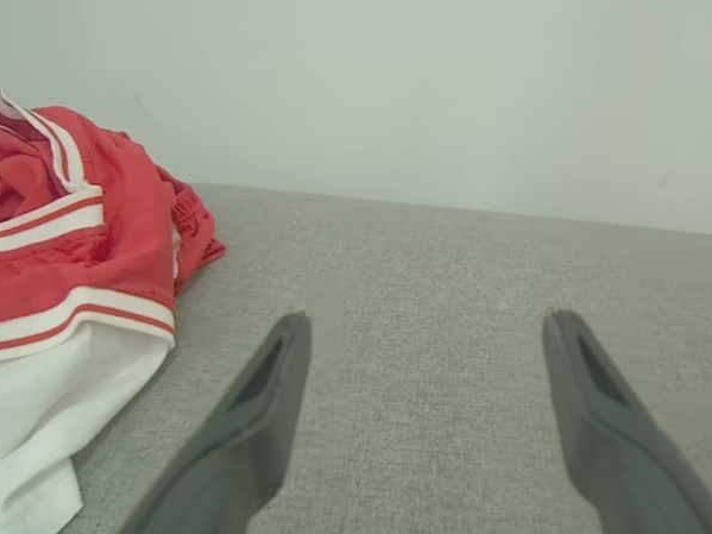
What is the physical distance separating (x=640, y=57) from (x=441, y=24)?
20.7cm

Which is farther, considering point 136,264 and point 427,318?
point 427,318

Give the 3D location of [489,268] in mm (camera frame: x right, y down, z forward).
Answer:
(88, 1, 371)

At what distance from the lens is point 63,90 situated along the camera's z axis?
0.686 meters

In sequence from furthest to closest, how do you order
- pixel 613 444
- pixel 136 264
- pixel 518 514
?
pixel 136 264 > pixel 518 514 > pixel 613 444

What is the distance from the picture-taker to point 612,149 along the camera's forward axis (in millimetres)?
620

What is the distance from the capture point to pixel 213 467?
0.246ft

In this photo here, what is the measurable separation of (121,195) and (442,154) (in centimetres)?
40.7

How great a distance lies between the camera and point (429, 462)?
23.0 centimetres

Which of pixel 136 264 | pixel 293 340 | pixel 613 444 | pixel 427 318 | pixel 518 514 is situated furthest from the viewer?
pixel 427 318

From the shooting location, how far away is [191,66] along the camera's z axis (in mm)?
655

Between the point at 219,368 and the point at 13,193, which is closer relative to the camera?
the point at 219,368

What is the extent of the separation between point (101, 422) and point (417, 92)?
491 millimetres

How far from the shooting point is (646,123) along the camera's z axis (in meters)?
0.603

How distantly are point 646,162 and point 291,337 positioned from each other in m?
0.631

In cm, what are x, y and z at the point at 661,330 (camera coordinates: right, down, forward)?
(17.4, 3.5, 30.9)

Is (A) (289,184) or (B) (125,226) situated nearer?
(B) (125,226)

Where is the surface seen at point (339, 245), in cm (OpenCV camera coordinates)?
(-1.0, -1.4, 40.0)

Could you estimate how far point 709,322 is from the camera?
0.317 m

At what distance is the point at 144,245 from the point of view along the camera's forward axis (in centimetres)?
29.0

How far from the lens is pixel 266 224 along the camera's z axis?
1.423 ft

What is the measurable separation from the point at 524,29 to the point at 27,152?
465mm

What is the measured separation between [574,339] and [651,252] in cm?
36.6
